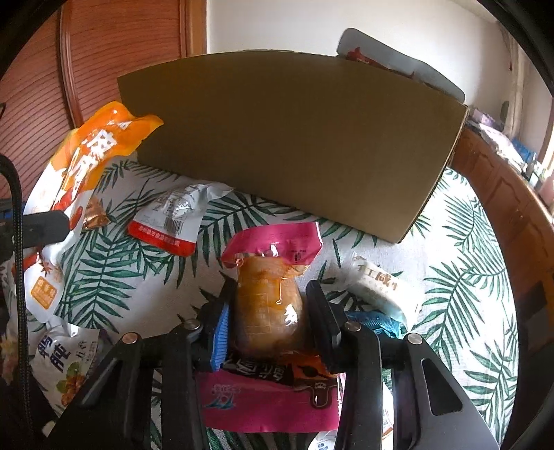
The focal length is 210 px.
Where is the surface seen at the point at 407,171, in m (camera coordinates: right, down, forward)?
(0.084, -0.036, 0.109)

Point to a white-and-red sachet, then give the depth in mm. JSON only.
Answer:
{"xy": [172, 221], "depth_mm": 147}

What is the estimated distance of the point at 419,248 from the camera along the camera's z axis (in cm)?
15.3

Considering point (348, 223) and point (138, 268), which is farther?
point (348, 223)

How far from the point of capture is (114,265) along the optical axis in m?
0.131

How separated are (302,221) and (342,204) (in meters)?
0.035

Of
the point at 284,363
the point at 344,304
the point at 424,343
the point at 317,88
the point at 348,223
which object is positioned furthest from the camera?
the point at 348,223

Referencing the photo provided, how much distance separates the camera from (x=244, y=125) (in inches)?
5.37

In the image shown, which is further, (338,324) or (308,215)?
(308,215)

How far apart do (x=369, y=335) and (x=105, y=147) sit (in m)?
0.178

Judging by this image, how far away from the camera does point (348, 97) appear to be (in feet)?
0.310

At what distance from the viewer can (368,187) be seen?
0.132 metres

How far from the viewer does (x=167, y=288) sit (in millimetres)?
124

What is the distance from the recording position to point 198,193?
0.529 ft

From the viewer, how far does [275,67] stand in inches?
3.80

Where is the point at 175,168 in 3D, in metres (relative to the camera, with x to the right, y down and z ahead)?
(-0.102, -0.065, 0.203)

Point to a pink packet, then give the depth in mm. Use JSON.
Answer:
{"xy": [262, 398], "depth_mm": 62}

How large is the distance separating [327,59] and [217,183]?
13.4cm

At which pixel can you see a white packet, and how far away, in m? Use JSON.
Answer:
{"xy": [377, 286], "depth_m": 0.116}

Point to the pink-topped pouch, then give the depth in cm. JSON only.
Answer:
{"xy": [269, 277], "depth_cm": 9.7}

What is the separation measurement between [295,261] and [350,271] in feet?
0.136
